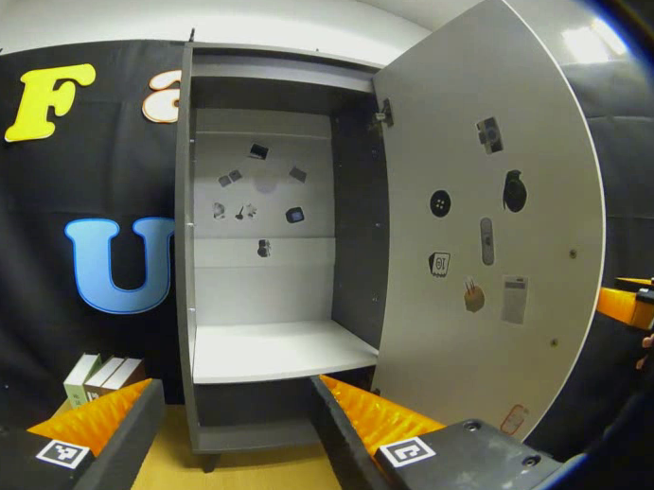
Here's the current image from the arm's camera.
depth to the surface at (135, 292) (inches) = 28
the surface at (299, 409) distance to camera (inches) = 24
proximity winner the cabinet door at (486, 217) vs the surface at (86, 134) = cabinet door at (486, 217)
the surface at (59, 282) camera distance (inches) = 23
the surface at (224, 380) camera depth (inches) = 16
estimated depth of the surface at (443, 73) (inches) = 15
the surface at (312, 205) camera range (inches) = 31
